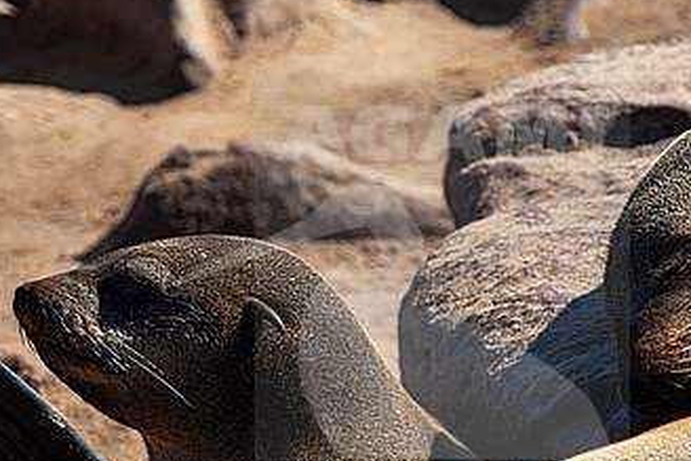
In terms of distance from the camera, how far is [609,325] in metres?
9.70

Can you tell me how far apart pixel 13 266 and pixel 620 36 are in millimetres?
4004

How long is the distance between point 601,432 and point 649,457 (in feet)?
7.18

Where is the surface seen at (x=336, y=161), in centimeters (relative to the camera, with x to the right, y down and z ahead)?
(-4, -27, 1741)

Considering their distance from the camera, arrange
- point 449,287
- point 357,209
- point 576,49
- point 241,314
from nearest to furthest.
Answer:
point 241,314
point 449,287
point 357,209
point 576,49

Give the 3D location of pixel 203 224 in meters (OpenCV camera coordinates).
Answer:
(-0.54, -0.02, 16.91)

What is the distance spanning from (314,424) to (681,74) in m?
5.84

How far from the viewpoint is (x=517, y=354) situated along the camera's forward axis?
9924 mm

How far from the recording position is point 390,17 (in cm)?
2232

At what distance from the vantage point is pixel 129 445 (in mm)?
13550

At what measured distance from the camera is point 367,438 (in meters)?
8.45

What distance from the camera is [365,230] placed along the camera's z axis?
55.7ft

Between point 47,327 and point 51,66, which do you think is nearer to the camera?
point 47,327

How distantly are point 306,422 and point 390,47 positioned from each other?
13.3 meters

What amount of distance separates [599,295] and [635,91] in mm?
3495

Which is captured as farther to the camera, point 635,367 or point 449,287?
point 449,287

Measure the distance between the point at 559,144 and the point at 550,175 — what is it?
0.70m

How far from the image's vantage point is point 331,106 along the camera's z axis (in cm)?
2024

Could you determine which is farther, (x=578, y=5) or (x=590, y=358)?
(x=578, y=5)

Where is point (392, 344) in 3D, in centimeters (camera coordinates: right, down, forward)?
(15, 35, 1375)

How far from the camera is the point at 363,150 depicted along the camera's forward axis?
19380mm

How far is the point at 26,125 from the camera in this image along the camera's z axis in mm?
20618

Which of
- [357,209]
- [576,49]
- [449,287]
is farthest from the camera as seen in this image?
[576,49]
